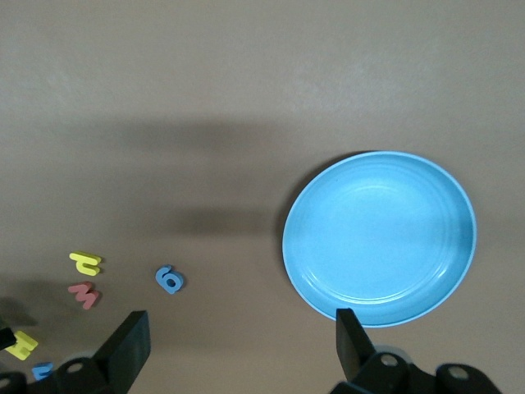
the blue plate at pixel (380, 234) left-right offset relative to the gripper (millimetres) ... right: 139
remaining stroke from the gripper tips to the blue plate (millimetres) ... 181
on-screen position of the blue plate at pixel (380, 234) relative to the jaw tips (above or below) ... above
